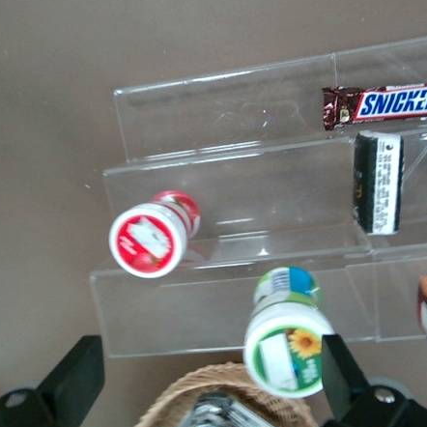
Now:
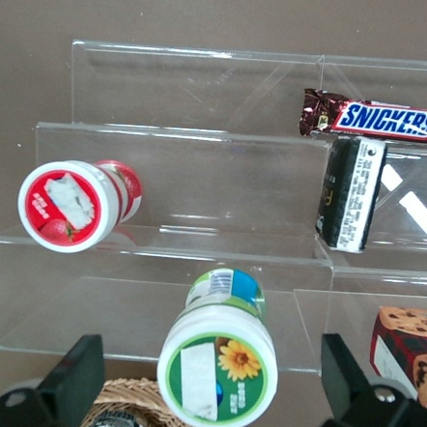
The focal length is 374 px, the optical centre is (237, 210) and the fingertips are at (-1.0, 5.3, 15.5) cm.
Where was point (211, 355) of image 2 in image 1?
[283, 342]
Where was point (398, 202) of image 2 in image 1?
out of view
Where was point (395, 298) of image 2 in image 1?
out of view
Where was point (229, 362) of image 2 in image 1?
[298, 346]
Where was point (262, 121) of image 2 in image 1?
[289, 123]
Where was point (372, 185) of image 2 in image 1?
[395, 174]
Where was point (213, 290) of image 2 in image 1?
[275, 289]
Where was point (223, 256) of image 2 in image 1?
[277, 257]
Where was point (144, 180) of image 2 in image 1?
[198, 201]
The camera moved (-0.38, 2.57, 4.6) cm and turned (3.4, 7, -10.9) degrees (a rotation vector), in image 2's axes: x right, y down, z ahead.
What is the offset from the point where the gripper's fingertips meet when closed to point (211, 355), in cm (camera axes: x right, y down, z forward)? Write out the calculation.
Match in image 1: (283, 342)
Lens distortion: small
Corrected for the turn = (283, 342) rotated by (-3.4, -7, 10.9) degrees = (209, 369)
Disparity in y = 369 - 355 = 14 px
Pixels from centre = 369 - 210 = 159 px
Depth = (focal length × move down - pixels from centre × move ahead) / disparity = (374 × 2.57 - 159 × 4.6) / 14 = (961.18 - 731.4) / 14 = 229.78 / 14 = 16.4 cm
Right of the camera = (x - centre x) × depth / focal length = (211 - 237) × 16.4 / 374 = -1.1 cm
Down from the camera = (y - centre y) × depth / focal length = (355 - 210) × 16.4 / 374 = 6.4 cm
Offset = (right, down, depth) - fingertips = (-1.1, 6.4, 16.4) - (-1.0, 5.3, 15.5) = (-0.1, 1.1, 0.9) cm
Between the fingers? maybe
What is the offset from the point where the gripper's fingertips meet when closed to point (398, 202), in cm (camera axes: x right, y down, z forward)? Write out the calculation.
Match in image 1: out of view, so can't triangulate
Depth by eye ≈ 33.7 cm
Right of the camera = (x - centre x) × depth / focal length = (398 - 237) × 33.7 / 374 = 14.5 cm
Down from the camera = (y - centre y) × depth / focal length = (202 - 210) × 33.7 / 374 = -0.7 cm
Offset = (right, down, depth) - fingertips = (14.5, -0.7, 33.7) - (-1.0, 5.3, 15.5) = (15.5, -6.0, 18.2) cm
Between the fingers? no
